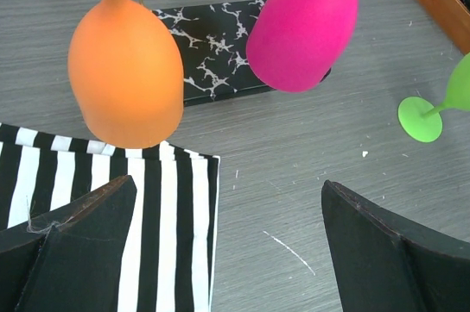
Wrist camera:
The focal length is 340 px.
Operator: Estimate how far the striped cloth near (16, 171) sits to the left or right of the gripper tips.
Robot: 22.6 cm left or so.
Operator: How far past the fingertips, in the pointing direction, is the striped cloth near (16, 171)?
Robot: 12.0 cm in the pointing direction.
